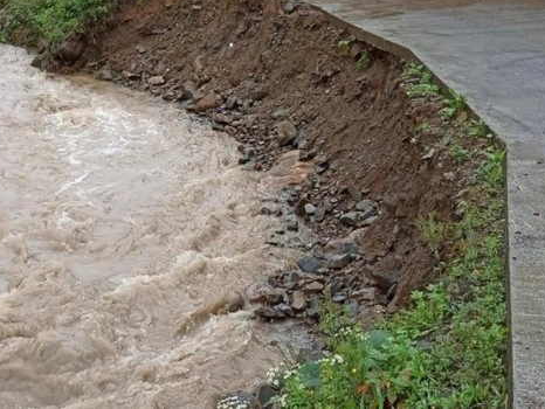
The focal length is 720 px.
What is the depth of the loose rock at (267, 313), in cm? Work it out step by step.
Edges: (253, 311), (285, 315)
Physical size: about 24.8 cm
Size in pixels = sqrt((285 - 253)^2 + (315 - 311)^2) = 32 px
Distance from the camera = focal length * physical size / size in pixels = 720 * 24.8 / 32 = 558.0 cm
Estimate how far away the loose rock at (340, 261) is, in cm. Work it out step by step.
Edges: (326, 262), (354, 257)
Physical size: about 24.3 cm
Size in pixels = sqrt((354 - 326)^2 + (262 - 257)^2) = 28 px
Distance from the camera = focal length * physical size / size in pixels = 720 * 24.3 / 28 = 624.9 cm
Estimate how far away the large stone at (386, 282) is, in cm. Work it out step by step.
Edges: (374, 282), (398, 282)
Physical size: about 18.2 cm
Size in pixels = 398 - 374 = 24 px
Distance from the camera = focal length * physical size / size in pixels = 720 * 18.2 / 24 = 546.0 cm
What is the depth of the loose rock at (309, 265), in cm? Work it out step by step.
Edges: (296, 264), (323, 264)
Physical size: about 23.0 cm
Size in pixels = 323 - 296 = 27 px
Distance from the camera = focal length * physical size / size in pixels = 720 * 23.0 / 27 = 613.3 cm
